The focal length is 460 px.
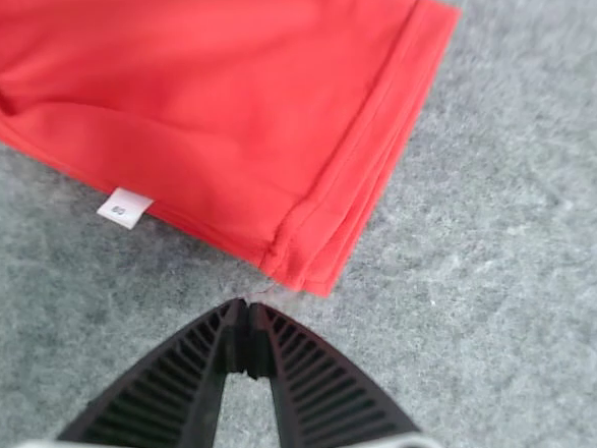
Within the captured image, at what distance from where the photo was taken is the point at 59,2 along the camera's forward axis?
0.692 feet

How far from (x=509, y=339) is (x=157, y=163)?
0.537ft

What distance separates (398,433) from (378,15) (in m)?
0.193

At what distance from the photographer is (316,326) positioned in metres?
0.194

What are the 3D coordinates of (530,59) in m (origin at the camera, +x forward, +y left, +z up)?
(0.218, -0.108, 0.076)

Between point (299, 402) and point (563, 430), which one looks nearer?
point (299, 402)

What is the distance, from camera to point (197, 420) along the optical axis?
8.8 cm

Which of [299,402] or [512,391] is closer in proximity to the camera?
[299,402]

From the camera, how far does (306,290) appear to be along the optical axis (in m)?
0.197

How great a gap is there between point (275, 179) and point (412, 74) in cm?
7.9

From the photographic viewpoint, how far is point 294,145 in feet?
0.664

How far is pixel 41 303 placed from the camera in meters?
0.196

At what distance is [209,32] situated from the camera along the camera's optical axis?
0.209 metres

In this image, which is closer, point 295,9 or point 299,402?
point 299,402

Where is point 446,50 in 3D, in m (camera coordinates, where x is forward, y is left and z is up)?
(0.220, -0.070, 0.082)

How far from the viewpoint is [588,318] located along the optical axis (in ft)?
0.631

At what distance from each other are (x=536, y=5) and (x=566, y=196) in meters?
0.094

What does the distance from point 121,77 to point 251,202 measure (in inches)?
3.32

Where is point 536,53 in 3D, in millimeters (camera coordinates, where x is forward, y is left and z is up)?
(218, -111, 80)

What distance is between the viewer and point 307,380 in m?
0.096

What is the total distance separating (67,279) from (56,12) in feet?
0.398
